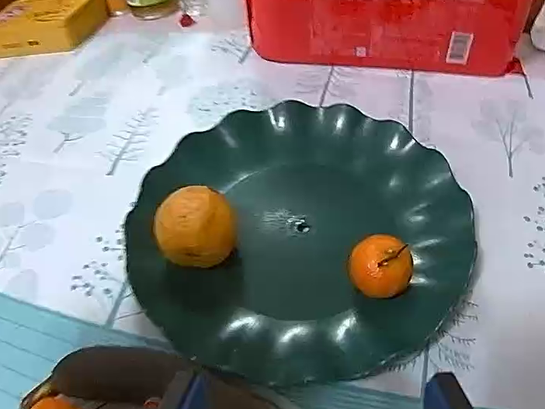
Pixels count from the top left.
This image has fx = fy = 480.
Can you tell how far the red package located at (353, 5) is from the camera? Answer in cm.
39.9 cm.
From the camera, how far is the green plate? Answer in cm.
36.2 cm.
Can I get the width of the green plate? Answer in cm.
23.7 cm.
